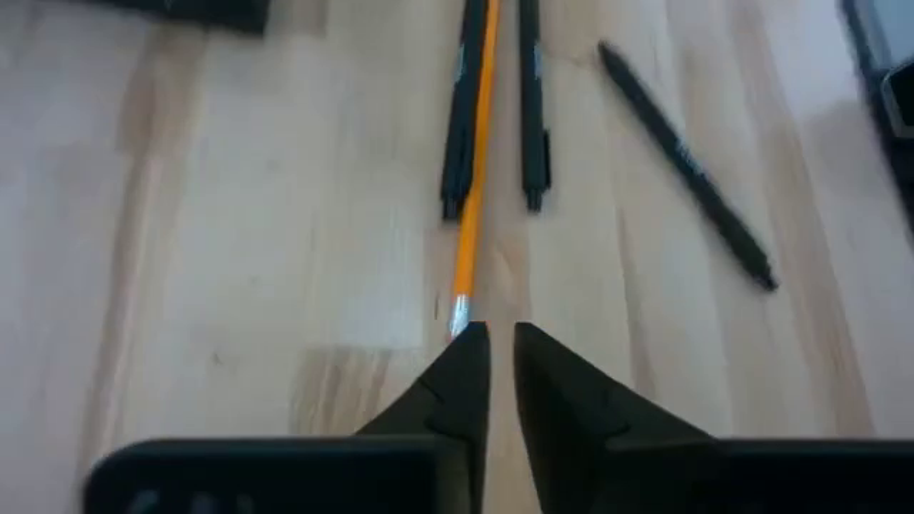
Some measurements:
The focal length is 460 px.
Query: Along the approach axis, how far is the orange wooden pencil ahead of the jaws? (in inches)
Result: 2.8 in
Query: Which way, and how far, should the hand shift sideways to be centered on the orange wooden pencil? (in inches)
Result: left by 0.4 in
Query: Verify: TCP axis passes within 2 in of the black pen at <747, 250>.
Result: nope
